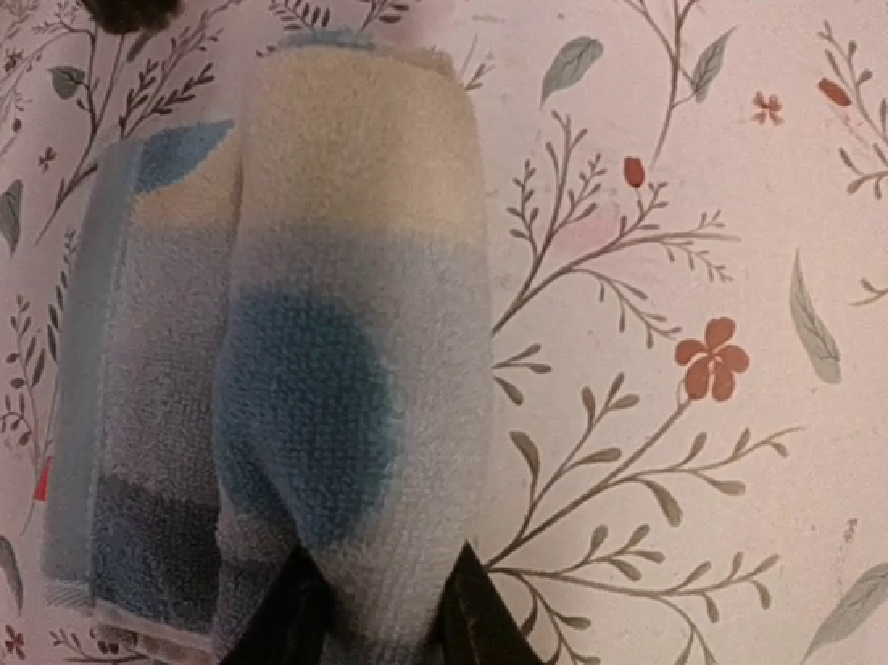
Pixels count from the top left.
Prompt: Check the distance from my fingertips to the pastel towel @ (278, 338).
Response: Something like 1.9 inches.

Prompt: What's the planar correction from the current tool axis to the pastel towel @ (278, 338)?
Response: You'd move 0.6 inches left and 1.8 inches up.

